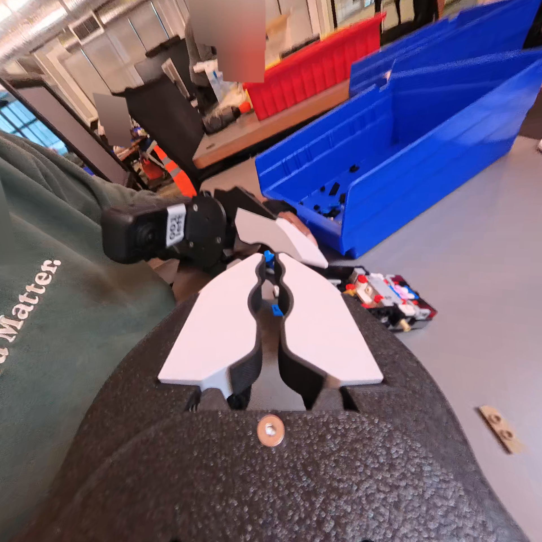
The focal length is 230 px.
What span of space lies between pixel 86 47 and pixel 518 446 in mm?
7798

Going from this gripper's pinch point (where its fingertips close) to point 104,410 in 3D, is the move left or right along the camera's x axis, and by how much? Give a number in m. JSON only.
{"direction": "left", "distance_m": 0.041}

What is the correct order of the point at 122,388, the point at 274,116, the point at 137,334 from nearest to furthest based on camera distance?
the point at 122,388 < the point at 137,334 < the point at 274,116

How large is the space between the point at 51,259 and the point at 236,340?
242mm

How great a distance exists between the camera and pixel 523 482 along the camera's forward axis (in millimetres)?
122

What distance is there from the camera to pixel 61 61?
4833 mm

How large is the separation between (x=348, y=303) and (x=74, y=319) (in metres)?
0.24

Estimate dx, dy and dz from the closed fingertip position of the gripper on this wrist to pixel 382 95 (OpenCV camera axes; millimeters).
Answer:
(192, -294, 247)

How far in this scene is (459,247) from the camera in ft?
0.77

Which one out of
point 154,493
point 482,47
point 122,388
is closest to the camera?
point 154,493

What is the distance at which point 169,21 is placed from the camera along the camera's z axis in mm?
4681

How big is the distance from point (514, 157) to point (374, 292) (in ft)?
0.98

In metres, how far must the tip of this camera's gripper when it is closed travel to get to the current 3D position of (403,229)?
0.21

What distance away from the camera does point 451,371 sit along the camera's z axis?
6.55 inches

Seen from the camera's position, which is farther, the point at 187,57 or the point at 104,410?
the point at 187,57

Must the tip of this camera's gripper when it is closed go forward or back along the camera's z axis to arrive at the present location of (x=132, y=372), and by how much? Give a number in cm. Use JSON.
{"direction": "back", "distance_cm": 7.9}

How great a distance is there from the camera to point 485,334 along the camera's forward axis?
0.17m

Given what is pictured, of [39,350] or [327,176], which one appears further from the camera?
[327,176]

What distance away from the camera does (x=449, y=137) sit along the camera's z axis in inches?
8.82

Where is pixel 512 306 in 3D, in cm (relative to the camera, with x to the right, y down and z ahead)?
(19.1, 2.9, 18.0)

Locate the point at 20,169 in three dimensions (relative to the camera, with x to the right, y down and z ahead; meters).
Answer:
(-0.253, -0.102, 0.229)

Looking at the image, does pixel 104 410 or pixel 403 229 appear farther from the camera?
pixel 403 229

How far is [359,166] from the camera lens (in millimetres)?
418

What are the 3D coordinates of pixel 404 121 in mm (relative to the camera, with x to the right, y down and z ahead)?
(236, -265, 402)

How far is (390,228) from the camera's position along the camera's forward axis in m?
0.27

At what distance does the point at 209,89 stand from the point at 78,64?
503.3 centimetres

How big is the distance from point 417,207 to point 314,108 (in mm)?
548
